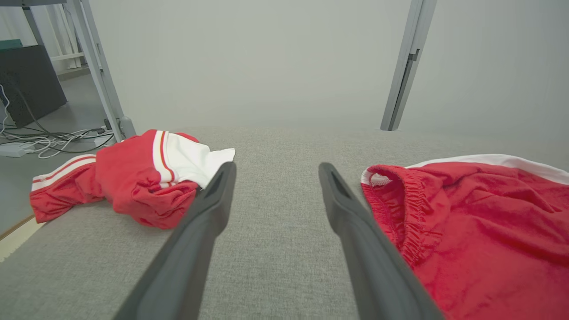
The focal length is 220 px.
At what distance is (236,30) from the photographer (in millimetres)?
642

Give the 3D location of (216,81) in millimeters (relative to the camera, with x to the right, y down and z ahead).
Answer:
(-226, -251, 732)

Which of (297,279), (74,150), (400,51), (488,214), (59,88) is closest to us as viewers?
(297,279)

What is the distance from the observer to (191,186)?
24.5 centimetres

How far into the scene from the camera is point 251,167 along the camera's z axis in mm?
326

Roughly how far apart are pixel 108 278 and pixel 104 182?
9.2 centimetres

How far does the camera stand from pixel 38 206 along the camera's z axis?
25.6cm

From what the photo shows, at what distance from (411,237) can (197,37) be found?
29.45 inches

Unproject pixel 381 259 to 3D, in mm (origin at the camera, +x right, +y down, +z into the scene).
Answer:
(27, 29, 60)

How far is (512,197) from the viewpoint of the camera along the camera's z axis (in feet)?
0.759

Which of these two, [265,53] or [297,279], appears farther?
[265,53]

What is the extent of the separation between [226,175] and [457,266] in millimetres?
223

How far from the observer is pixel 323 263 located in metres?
0.202

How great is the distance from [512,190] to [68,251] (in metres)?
0.481

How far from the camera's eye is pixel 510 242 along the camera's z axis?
199 mm

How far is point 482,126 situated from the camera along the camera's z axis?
0.718 metres

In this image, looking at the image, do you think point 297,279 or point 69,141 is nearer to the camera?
point 297,279
